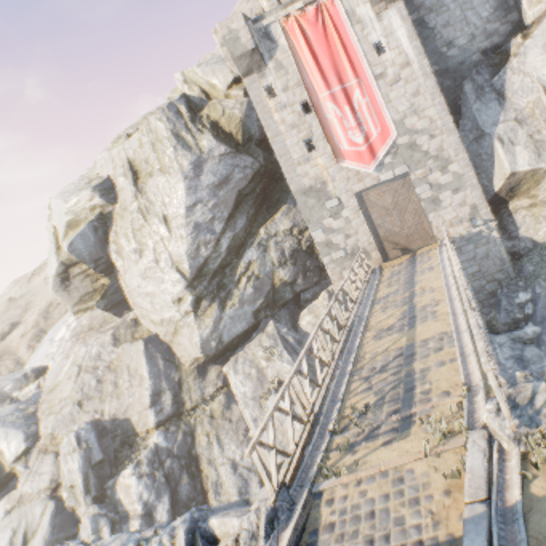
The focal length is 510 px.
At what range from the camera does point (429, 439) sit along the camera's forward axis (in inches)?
361

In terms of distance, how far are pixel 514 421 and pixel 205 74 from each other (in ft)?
92.1

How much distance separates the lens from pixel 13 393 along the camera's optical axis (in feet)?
123

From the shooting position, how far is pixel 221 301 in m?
29.3

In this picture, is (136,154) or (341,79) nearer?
(341,79)

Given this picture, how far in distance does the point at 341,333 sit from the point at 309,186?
11.7 meters

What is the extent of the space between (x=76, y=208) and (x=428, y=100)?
2313 cm

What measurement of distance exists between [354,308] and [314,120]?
35.5 feet

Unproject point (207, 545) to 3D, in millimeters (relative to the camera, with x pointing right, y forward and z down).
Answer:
(-1036, 9761, 4601)

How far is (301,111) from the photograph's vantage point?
25725mm

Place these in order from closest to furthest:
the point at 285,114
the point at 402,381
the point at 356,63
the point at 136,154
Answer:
the point at 402,381
the point at 356,63
the point at 285,114
the point at 136,154

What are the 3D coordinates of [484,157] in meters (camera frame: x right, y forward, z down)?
(10.93, 24.72, -5.99)

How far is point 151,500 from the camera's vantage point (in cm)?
2773

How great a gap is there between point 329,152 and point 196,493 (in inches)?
719

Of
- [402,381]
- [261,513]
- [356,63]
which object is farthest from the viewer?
[356,63]

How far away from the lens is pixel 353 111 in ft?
81.4

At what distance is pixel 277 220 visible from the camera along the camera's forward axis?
28749 mm

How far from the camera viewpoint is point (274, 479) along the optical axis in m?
9.76

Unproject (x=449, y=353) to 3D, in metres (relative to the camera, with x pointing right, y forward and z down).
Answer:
(4.26, 12.14, 1.87)

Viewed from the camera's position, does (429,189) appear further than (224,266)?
No

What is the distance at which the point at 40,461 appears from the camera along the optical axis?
3185 centimetres

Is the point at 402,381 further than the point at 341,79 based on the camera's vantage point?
No

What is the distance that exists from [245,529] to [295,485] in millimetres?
1144
